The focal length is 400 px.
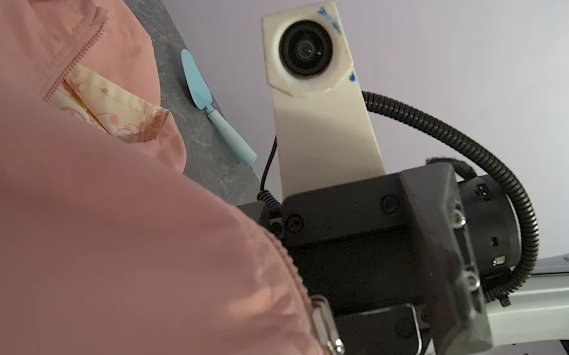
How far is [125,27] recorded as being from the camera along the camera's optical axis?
0.496 meters

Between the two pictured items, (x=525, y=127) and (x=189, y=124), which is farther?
(x=525, y=127)

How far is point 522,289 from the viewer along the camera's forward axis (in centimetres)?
27.6

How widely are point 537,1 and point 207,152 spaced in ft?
1.912

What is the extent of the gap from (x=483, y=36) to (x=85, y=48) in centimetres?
60.3

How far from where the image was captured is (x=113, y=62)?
0.478m

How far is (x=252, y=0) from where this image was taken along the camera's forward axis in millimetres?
723

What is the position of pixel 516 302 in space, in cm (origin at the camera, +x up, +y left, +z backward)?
(-8.2, -16.5, -27.1)

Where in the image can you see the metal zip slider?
(320,329)

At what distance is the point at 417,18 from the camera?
0.669m

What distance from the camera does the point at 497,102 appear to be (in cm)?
67.2

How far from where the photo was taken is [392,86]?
0.705 meters

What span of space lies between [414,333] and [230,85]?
69.1 centimetres

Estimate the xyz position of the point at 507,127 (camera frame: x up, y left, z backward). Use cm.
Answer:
(8.5, -39.9, -67.8)

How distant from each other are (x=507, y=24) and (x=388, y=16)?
7.87 inches

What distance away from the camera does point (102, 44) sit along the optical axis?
47.3cm
